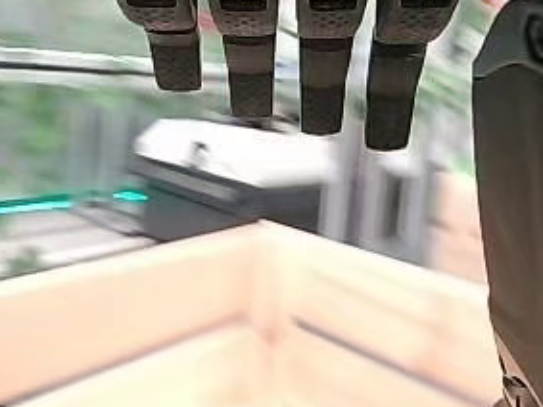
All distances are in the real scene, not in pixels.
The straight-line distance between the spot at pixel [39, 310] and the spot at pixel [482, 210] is 11in.
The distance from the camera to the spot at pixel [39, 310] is 13in.
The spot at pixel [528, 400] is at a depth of 5in.
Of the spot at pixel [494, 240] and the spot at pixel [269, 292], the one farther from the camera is the spot at pixel [269, 292].
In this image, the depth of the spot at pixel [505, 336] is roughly 5in.
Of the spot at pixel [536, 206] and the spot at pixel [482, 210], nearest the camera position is the spot at pixel [536, 206].
